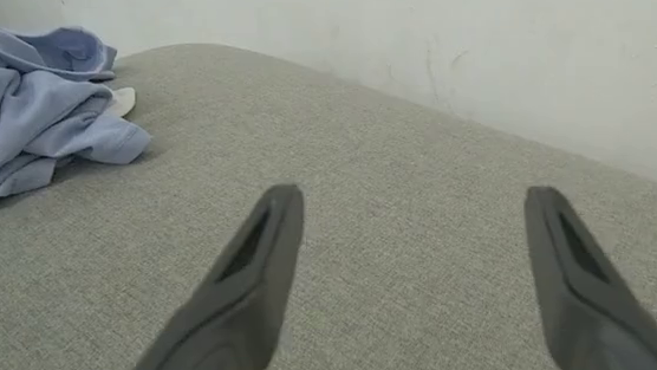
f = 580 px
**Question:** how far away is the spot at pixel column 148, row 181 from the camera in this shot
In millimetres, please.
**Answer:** It's roughly 407mm from the lens.

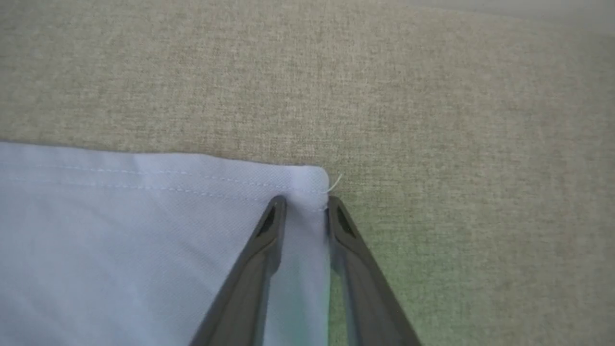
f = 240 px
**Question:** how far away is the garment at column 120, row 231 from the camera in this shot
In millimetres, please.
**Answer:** It's roughly 106mm from the lens.

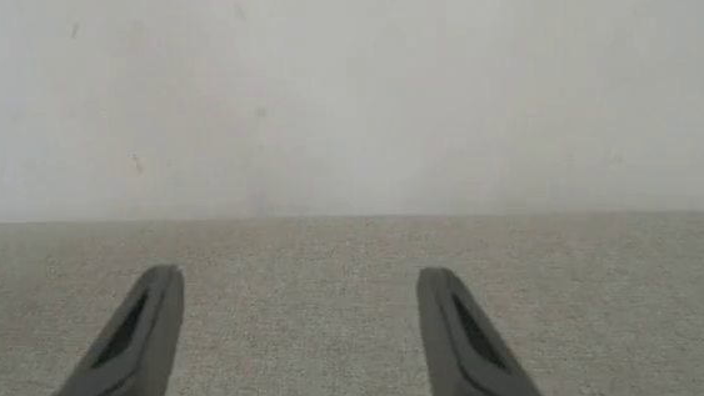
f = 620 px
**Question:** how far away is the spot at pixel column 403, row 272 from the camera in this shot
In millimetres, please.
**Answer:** It's roughly 372mm from the lens.

